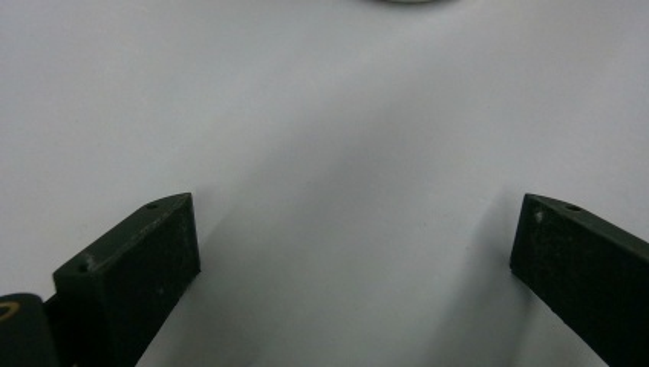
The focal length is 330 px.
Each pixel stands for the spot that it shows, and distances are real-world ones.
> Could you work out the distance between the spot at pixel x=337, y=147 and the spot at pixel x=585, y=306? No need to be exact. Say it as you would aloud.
Eight centimetres.
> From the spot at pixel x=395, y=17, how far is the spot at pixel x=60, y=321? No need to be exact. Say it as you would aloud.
Fourteen centimetres.
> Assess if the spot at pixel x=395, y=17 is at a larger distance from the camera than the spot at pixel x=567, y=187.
Yes.
